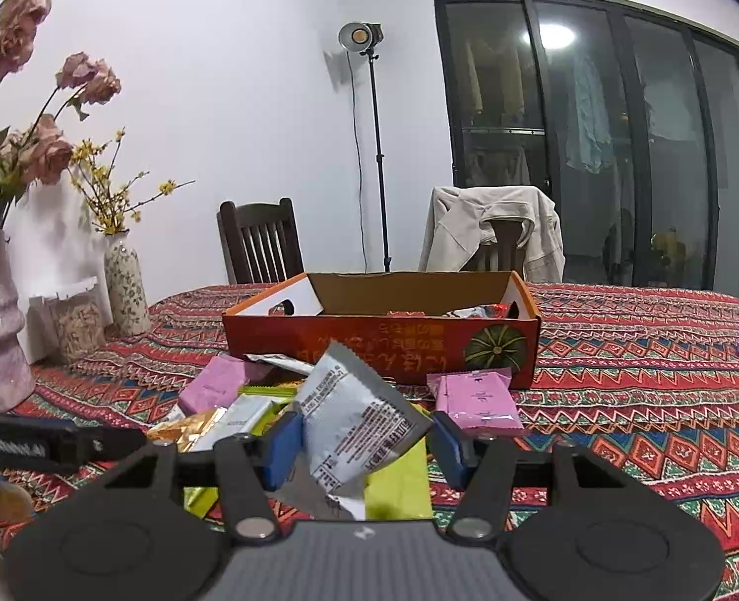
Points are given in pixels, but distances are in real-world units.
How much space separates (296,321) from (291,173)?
3.861ft

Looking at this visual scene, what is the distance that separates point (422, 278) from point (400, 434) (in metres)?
0.430

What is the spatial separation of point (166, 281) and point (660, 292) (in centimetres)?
113.5

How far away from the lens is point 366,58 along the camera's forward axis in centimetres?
172.7

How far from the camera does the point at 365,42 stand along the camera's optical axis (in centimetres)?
158.9

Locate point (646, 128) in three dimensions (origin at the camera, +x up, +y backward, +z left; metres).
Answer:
(1.052, -1.527, -1.604)

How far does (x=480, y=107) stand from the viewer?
193.0cm

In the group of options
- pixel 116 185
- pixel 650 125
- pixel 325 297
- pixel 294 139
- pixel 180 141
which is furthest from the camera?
pixel 650 125

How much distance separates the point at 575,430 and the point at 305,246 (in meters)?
1.363

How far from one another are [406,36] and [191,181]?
63.52 inches

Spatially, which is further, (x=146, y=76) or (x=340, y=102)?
(x=340, y=102)

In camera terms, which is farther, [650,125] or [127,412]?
[650,125]

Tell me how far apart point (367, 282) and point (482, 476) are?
1.637 ft

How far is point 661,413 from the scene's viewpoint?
0.240 m

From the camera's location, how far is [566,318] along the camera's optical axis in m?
0.497

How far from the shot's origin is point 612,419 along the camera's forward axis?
24.8 cm

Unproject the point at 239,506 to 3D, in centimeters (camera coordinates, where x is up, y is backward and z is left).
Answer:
(-3.8, -5.8, 2.5)

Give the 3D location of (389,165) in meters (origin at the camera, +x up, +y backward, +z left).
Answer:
(0.728, -1.887, -0.108)

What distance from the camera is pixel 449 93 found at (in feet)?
6.029

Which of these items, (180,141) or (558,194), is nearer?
(180,141)

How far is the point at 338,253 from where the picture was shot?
1.763 m

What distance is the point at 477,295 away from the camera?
52.2cm

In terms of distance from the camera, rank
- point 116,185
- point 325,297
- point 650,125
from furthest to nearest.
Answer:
point 650,125 → point 116,185 → point 325,297
